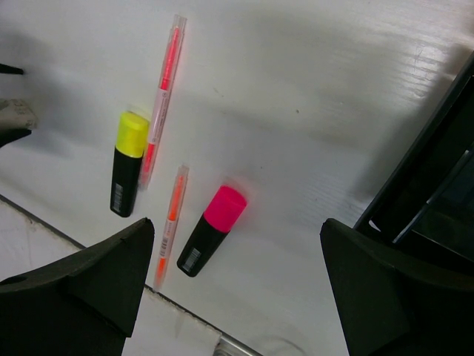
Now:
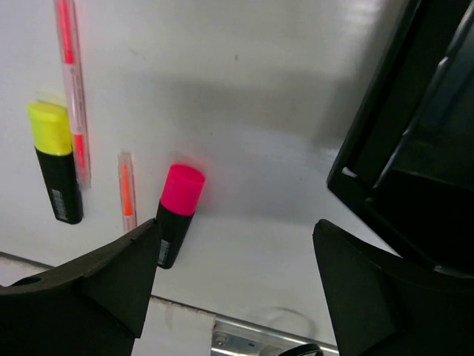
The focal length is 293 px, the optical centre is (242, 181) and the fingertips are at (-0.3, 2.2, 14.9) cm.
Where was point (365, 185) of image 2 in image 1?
[386, 239]
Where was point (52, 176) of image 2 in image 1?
[120, 172]
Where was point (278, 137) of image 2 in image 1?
[318, 182]
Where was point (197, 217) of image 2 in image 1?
[232, 235]
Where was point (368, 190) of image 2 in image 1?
[388, 243]
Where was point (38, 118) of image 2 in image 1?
[126, 124]
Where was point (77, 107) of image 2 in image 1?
[158, 122]
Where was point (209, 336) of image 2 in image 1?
[210, 352]
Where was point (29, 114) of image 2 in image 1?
[120, 119]
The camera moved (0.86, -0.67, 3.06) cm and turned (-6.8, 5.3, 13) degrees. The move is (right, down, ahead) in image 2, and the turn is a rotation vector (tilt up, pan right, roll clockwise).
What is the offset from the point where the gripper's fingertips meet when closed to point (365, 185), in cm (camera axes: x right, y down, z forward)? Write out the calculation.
Same point in image 1: (386, 239)
Lens distortion: small
Without the rotation = (386, 239) rotated by (6.8, -5.3, -13) degrees = (358, 173)
Parallax in y = 173 - 185 = -12 px
Pixels from centre = 173 - 181 = -8 px
Depth = (focal length · move down - pixels from centre · move ahead) / parallax = (293 · (-0.67) - (-8) · 3.06) / (-12) = (-196.31 - (-24.48)) / (-12) = -171.83 / (-12) = 14.3 cm
Right of the camera = (x - centre x) · depth / focal length = (365 - 242) · 14.3 / 293 = 6.0 cm
Down from the camera = (y - centre y) · depth / focal length = (185 - 181) · 14.3 / 293 = 0.2 cm
From the fingertips = (right, down, depth) - fingertips = (6.0, 0.2, 14.3) - (-0.3, 2.2, 14.9) = (6.3, -2.0, -0.6) cm
If I closed now, would that point be between the fingertips? no
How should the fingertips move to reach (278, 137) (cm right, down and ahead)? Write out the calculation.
Same point in image 1: (318, 182)
Lens distortion: small
Without the rotation = (318, 182) rotated by (6.8, -5.3, -13) degrees = (285, 134)
Parallax in x = 285 - 278 = 7 px, too small to triangulate
Depth ≈ 18.2 cm
Right of the camera = (x - centre x) · depth / focal length = (278 - 242) · 18.2 / 293 = 2.2 cm
Down from the camera = (y - centre y) · depth / focal length = (137 - 181) · 18.2 / 293 = -2.7 cm
From the fingertips = (right, down, depth) - fingertips = (2.2, -2.7, 18.2) - (-0.3, 2.2, 14.9) = (2.5, -4.9, 3.3) cm
If I closed now, would that point be between the fingertips? no
